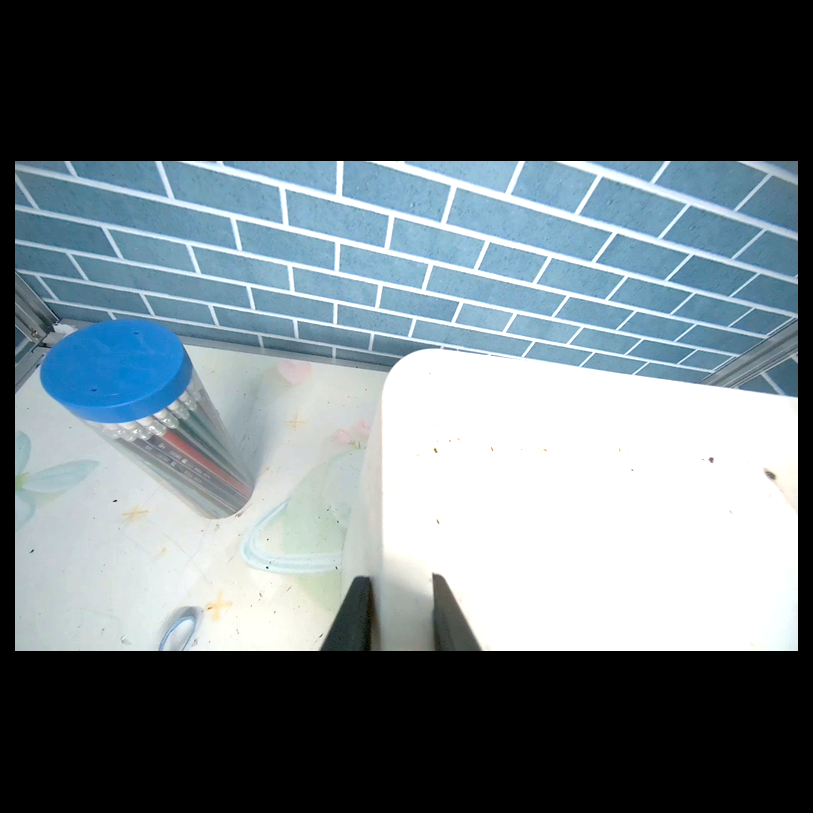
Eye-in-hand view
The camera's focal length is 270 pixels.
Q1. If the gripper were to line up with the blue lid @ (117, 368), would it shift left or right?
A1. left

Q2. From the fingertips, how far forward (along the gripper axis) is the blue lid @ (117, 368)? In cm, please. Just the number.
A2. 9.9

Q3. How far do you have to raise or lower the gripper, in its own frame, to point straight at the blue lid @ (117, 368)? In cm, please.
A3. up: 4.2

